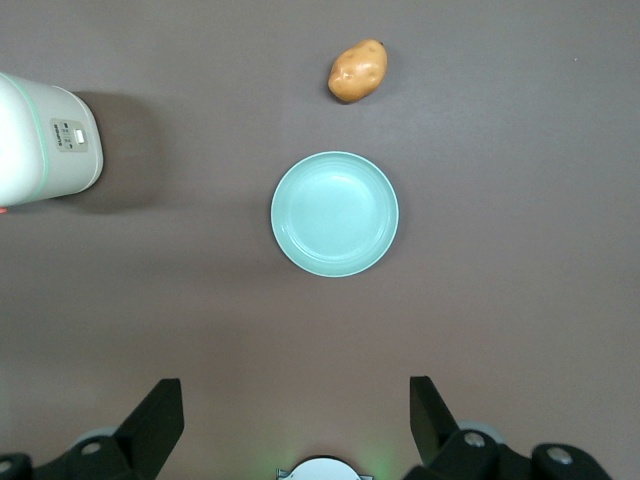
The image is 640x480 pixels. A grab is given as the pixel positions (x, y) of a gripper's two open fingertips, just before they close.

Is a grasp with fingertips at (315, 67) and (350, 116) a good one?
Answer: No

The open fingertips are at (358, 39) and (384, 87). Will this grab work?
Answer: Yes

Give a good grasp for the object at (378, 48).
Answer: [[342, 47], [373, 100]]

